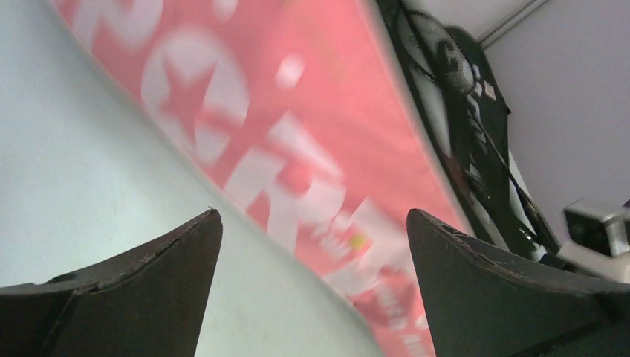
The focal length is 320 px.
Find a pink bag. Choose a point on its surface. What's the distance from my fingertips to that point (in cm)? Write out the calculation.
Where the fingertips would meet: at (311, 217), depth ≈ 14.9 cm
Pink bag: at (258, 77), depth ≈ 23.2 cm
Ahead = object depth - fingertip depth = 23.2 - 14.9 = 8.3 cm
Right of the fingertips ≈ -4.0 cm
Down from the fingertips ≈ -9.2 cm
Straight-line distance = √(ahead² + right² + down²) = √(8.3² + (-4.0)² + (-9.2)²) = 13.0 cm
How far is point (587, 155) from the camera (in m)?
0.67
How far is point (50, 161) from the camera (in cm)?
23.6
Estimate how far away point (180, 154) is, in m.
0.29
